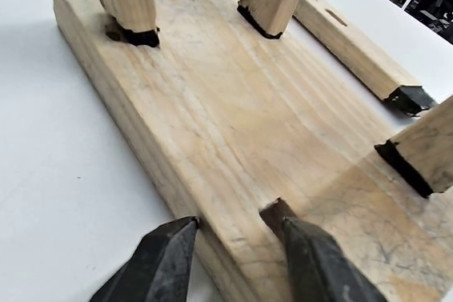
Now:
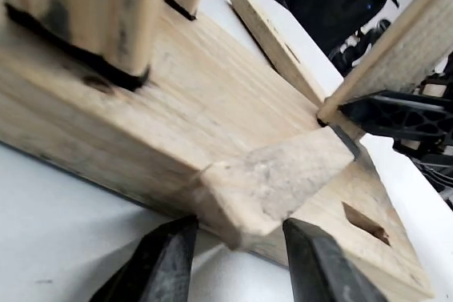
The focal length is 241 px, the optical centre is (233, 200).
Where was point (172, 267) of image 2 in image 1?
on the gripper
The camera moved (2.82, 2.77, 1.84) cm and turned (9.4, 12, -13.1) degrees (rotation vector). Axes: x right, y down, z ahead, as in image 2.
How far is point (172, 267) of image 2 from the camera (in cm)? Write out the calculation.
Match in image 1: it moves with the camera, so can't triangulate
Depth by eye: about 6.8 cm
